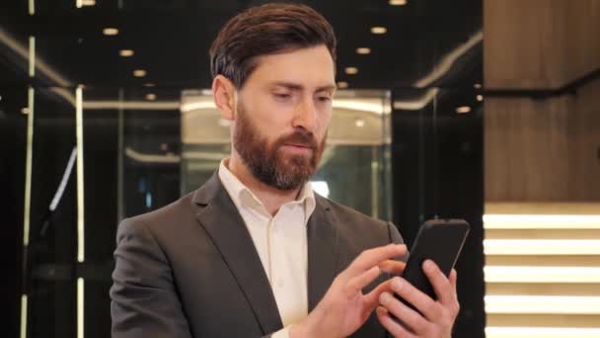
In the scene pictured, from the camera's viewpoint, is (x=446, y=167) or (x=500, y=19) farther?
(x=500, y=19)

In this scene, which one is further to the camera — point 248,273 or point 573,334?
point 573,334

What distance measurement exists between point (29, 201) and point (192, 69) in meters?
1.33

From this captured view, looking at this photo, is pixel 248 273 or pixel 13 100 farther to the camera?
pixel 13 100

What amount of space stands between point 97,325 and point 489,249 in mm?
2731

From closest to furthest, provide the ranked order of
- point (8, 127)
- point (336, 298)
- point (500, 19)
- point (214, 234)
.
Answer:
point (336, 298) → point (214, 234) → point (8, 127) → point (500, 19)

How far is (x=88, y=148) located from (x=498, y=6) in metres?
3.59

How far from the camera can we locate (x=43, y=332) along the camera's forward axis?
187 inches

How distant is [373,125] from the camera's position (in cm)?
497

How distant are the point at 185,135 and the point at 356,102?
1.14 m

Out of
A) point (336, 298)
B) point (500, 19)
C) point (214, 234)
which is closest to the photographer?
point (336, 298)

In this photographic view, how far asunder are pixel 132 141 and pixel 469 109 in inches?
86.7

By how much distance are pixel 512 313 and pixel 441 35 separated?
198cm

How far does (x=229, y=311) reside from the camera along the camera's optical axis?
1.40 meters

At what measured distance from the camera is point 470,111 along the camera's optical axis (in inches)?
195

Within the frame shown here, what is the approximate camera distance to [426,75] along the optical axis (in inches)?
194

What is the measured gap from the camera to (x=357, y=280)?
3.95 ft

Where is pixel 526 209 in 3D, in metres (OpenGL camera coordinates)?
(1.65, -0.29, -5.48)

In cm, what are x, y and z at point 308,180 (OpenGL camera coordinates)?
(2, -2, -150)

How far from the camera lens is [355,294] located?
48.2 inches

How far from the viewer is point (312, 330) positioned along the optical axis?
1247 millimetres

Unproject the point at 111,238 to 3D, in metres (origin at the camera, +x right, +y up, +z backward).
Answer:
(-1.19, -0.44, -4.77)

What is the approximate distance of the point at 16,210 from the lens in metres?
4.75
